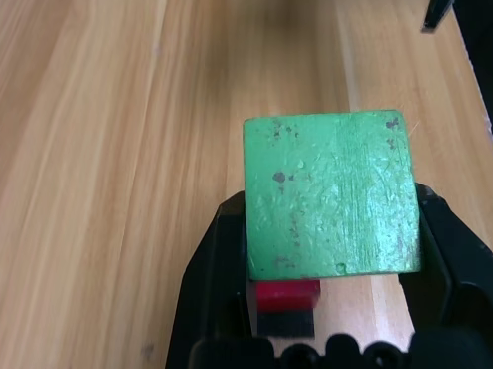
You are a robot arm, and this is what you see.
The width of the green block at (333, 209) is 4.1 centimetres.
